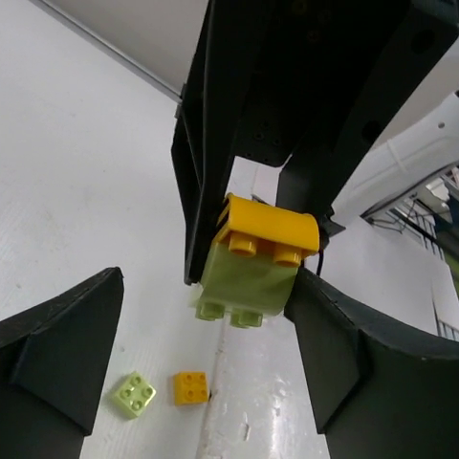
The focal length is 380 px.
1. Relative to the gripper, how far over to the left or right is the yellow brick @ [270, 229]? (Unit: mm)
Right 23 mm
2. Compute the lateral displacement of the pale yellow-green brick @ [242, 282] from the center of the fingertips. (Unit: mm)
Right 15 mm
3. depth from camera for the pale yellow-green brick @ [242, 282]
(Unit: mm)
135 mm
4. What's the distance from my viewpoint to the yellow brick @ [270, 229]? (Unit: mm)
122 mm
